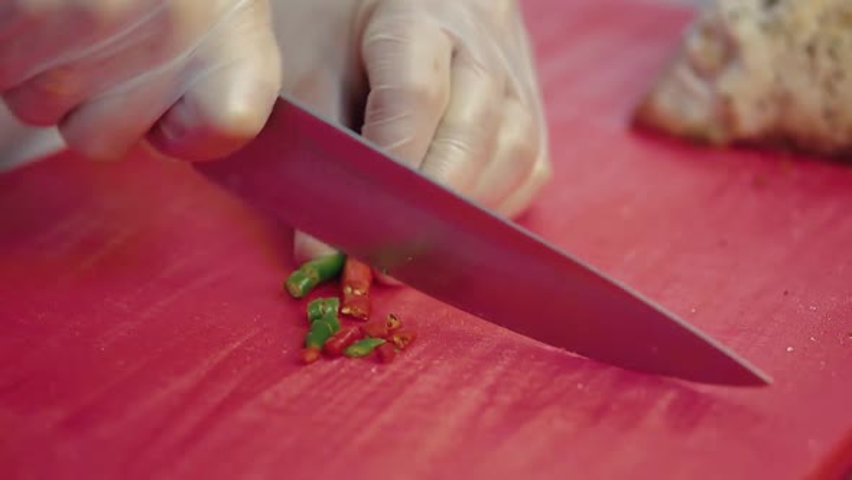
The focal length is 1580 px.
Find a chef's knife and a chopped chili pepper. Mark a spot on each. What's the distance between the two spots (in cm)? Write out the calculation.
Chef's knife: pixel (461, 249), depth ≈ 50.5 cm
Chopped chili pepper: pixel (355, 288), depth ≈ 53.6 cm
Difference across the image ≈ 3.8 cm
Depth difference = 53.6 − 50.5 = 3.1 cm
Distance = √(difference across the image² + depth difference²) = √(3.8² + 3.1²) = 4.9 cm
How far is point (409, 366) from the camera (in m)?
0.505
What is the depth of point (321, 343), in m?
0.509
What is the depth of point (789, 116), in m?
0.650
